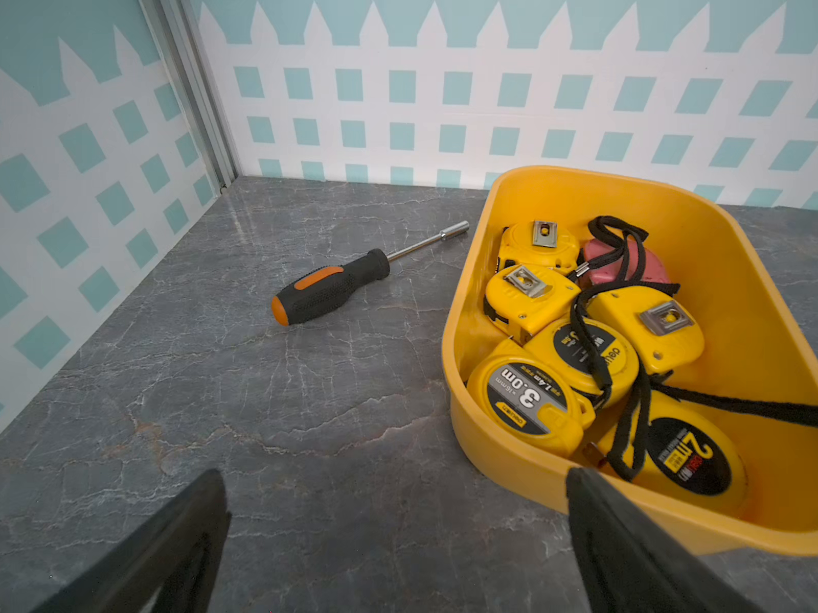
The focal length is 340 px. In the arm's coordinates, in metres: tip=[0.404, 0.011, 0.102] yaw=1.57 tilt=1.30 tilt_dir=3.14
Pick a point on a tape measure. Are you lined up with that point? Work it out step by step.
Tape measure: at (527, 399)
Where the gripper would land, going straight down: (394, 573)
Offset right in the picture ≈ 0.070 m
Offset up in the picture ≈ 0.061 m
Picture right, in the arm's axes = (cos(yaw), sin(yaw)) = (cos(1.57), sin(1.57)) = (0.001, 1.000)
Picture up, in the arm's axes = (-sin(yaw), cos(yaw)) = (-1.000, 0.001)
Move = offset right · picture right + offset up · picture up = 0.070 · (0.001, 1.000) + 0.061 · (-1.000, 0.001) = (-0.061, 0.070) m
New position = tip + move = (0.404, 0.011) + (-0.061, 0.070) = (0.343, 0.081) m
Length of the move = √((-0.061)² + 0.070²) = 0.093 m
Lined up (within 0.02 m)? 0.093 ≥ 0.02, so no
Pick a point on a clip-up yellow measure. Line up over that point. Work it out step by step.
Clip-up yellow measure: at (531, 295)
Where the gripper would land, going straight down: (394, 573)
Offset right in the picture ≈ 0.097 m
Offset up in the picture ≈ 0.140 m
Picture right, in the arm's axes = (cos(yaw), sin(yaw)) = (cos(1.57), sin(1.57)) = (0.001, 1.000)
Picture up, in the arm's axes = (-sin(yaw), cos(yaw)) = (-1.000, 0.001)
Move = offset right · picture right + offset up · picture up = 0.097 · (0.001, 1.000) + 0.140 · (-1.000, 0.001) = (-0.140, 0.097) m
New position = tip + move = (0.404, 0.011) + (-0.140, 0.097) = (0.264, 0.108) m
Length of the move = √((-0.140)² + 0.097²) = 0.170 m
Lined up before moving (within 0.02 m)? 0.170 ≥ 0.02, so no
